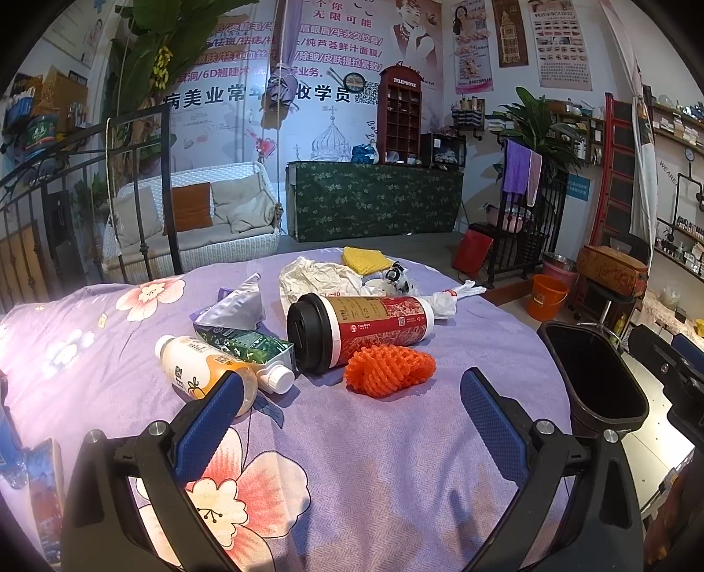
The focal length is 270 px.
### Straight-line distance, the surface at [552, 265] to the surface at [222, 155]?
9.9 feet

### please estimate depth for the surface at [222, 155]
6.9 feet

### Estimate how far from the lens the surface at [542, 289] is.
4.9 feet

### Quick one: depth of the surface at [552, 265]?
5.4 feet

